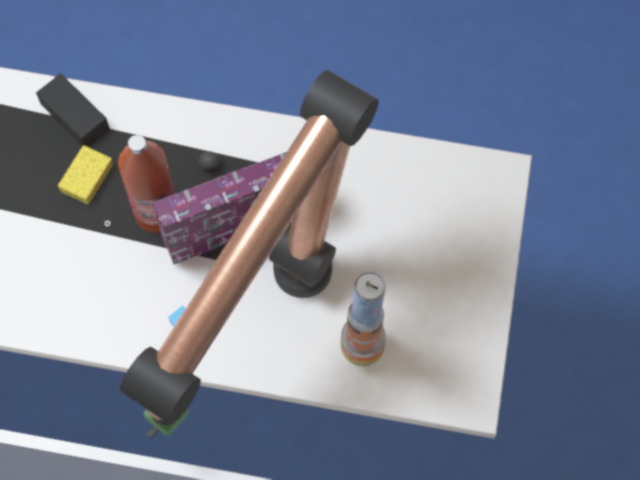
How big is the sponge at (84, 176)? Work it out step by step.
True span: about 10.8 cm
Endpoints: (72, 197), (99, 153)
Apparent span = sqrt((99 - 72)^2 + (197 - 153)^2) = 52 px
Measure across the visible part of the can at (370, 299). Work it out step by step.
True span: about 4.9 cm
Endpoints: (353, 296), (382, 301)
Apparent span = sqrt((382 - 353)^2 + (301 - 296)^2) = 29 px
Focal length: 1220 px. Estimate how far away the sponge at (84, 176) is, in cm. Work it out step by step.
Depth = focal length * true span / apparent span = 1220 * 10.8 / 52 = 253.4 cm
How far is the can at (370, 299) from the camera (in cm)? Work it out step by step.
Depth = focal length * true span / apparent span = 1220 * 4.9 / 29 = 206.1 cm
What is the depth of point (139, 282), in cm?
241.5
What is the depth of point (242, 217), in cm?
236.2
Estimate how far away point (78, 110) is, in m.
2.50
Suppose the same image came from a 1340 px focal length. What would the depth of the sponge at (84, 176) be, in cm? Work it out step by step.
Depth = focal length * true span / apparent span = 1340 * 10.8 / 52 = 278.3 cm
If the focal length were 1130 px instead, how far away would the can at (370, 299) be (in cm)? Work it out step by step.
Depth = focal length * true span / apparent span = 1130 * 4.9 / 29 = 190.9 cm
